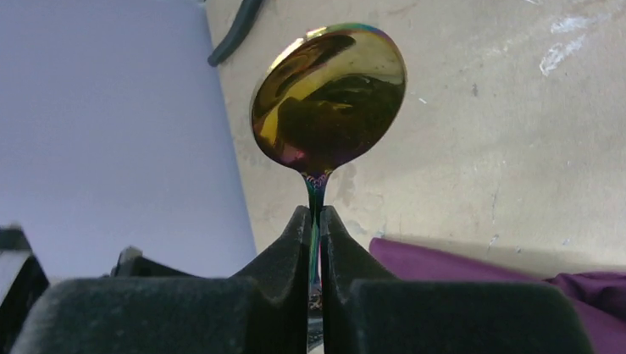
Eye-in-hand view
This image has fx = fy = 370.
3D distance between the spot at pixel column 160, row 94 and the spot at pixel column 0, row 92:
0.227m
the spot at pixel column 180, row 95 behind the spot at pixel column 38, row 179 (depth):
0.140m
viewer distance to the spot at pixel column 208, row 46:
0.745m
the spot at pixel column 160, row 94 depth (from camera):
0.679m
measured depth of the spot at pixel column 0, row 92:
0.548m
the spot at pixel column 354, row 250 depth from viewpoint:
0.097m
